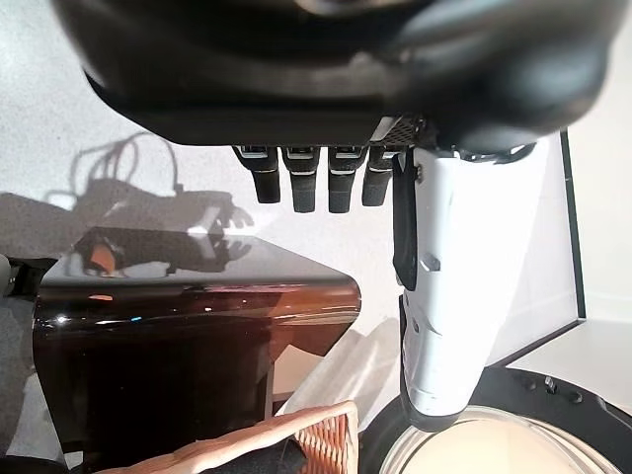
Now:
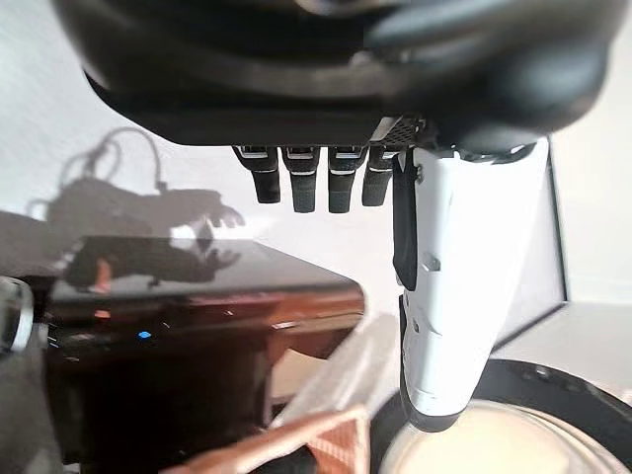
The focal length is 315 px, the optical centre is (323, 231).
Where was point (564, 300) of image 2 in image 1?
[579, 317]
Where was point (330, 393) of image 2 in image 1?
[333, 395]
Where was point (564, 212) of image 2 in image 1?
[581, 226]
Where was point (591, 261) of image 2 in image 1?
[608, 277]
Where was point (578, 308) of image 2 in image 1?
[594, 326]
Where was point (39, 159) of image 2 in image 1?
[62, 155]
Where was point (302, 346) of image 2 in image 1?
[302, 341]
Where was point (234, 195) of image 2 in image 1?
[245, 196]
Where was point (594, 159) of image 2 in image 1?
[613, 172]
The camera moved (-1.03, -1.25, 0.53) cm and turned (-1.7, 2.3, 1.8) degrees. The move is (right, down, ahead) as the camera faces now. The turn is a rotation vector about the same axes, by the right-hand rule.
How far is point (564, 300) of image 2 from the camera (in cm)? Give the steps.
Match in image 1: (579, 317)
Lens distortion: small
With the camera's turn undone = (579, 317) rotated by (1.7, -2.3, -1.8) degrees = (559, 297)
Shift in x = 559 - 564 = -5 px, too small to triangulate
Depth ≈ 147.5 cm
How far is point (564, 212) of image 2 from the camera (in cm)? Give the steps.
Match in image 1: (581, 226)
Lens distortion: small
With the camera's turn undone = (581, 226) rotated by (1.7, -2.3, -1.8) degrees = (560, 209)
Shift in x = 560 - 564 = -4 px, too small to triangulate
Depth ≈ 141.5 cm
